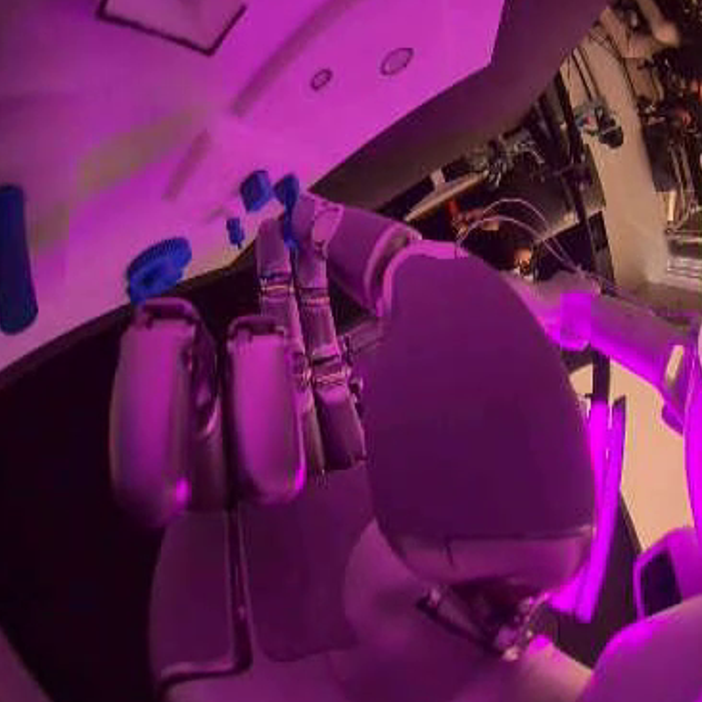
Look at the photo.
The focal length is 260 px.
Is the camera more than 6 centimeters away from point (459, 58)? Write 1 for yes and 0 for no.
1

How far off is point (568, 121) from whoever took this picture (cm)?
Roughly 36.0 centimeters.

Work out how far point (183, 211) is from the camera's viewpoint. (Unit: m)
It's 0.156 meters away.

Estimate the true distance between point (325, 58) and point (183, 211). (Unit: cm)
Roughly 13.2 centimeters in a straight line.

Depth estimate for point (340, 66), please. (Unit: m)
I'd estimate 0.102 meters.

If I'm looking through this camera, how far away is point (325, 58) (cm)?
It's roughly 9.2 centimeters from the lens.

